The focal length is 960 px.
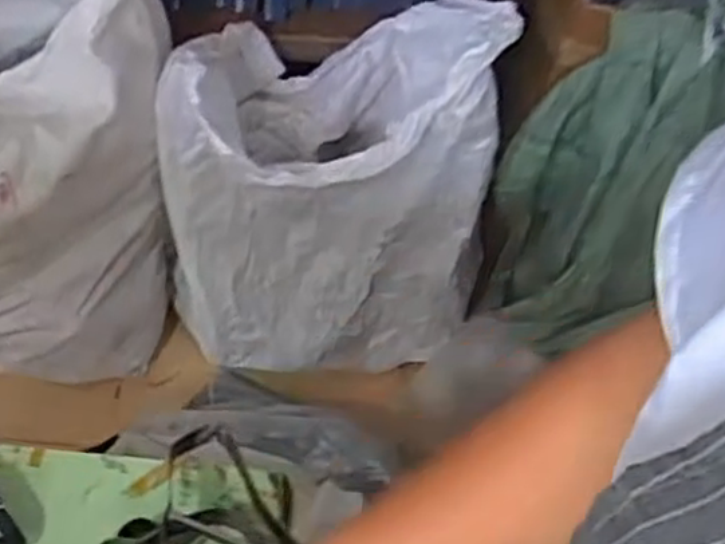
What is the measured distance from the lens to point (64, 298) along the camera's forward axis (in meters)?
1.495

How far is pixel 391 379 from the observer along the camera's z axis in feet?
5.632

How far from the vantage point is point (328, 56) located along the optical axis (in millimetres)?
1601

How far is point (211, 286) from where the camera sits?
5.312ft

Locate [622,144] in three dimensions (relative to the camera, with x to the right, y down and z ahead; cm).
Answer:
(36.4, -17.5, 149.5)

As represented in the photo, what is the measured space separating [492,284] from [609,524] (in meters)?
1.378

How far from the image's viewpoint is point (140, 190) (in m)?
1.471

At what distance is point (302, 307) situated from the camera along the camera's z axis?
1.639m

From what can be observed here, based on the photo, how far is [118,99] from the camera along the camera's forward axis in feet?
4.388

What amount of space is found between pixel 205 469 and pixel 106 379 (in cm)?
100.1

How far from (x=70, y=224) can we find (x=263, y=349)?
0.420 metres

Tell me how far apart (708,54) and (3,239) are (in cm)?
99.0

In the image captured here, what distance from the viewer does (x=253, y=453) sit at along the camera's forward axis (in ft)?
4.094

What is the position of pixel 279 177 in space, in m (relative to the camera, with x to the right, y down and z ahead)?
(-0.121, -0.129, 1.375)

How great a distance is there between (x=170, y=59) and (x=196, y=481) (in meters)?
0.748

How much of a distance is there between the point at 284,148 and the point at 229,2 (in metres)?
0.247

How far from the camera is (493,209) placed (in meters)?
1.576

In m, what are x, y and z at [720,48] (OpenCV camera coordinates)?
(0.460, -0.284, 1.409)
